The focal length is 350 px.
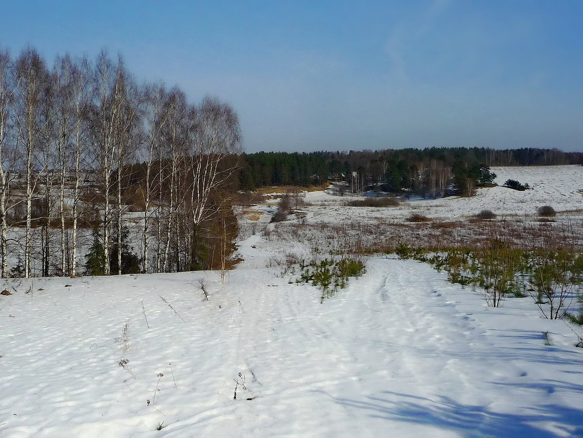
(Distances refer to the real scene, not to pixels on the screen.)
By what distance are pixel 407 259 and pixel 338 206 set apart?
123ft

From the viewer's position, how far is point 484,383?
4.31 m

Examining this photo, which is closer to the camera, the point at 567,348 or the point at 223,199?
the point at 567,348

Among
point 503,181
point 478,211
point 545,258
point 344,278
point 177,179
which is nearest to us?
point 545,258

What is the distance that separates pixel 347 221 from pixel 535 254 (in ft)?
95.8

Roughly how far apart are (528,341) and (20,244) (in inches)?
724

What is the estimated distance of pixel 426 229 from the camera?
3323 centimetres

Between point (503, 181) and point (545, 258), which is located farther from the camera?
point (503, 181)

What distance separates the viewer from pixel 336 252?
859 inches

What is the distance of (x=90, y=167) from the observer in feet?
58.4

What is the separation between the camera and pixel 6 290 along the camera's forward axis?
1220cm

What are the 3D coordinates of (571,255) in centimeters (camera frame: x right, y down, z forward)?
(834, 107, 1034)

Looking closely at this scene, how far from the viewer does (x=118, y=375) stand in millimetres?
5189

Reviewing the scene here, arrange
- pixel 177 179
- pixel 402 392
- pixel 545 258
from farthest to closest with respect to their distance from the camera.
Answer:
pixel 177 179 > pixel 545 258 > pixel 402 392

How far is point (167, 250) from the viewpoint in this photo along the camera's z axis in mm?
20363

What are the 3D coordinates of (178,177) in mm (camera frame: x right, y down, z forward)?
(-6638, -2402, 20623)

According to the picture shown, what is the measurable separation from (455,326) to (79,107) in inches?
726

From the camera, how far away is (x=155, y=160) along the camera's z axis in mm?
20324

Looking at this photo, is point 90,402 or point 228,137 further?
point 228,137

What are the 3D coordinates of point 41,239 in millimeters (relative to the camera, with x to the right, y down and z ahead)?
(-12730, 1031, 18005)

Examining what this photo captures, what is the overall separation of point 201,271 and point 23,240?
15467 millimetres

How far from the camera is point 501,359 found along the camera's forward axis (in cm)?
489

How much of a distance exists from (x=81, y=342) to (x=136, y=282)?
26.1 ft
